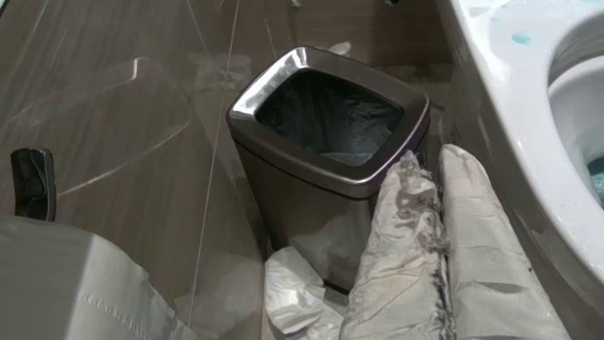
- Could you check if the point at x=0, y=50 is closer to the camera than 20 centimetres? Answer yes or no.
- No.
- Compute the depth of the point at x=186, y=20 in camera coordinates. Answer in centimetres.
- 63.3 centimetres.
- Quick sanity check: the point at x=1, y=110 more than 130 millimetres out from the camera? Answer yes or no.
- Yes.
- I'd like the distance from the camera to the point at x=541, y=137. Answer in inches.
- 17.4 inches.
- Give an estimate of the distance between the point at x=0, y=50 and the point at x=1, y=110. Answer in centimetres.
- 3.3 centimetres.
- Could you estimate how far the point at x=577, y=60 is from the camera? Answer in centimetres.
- 59.7 centimetres.
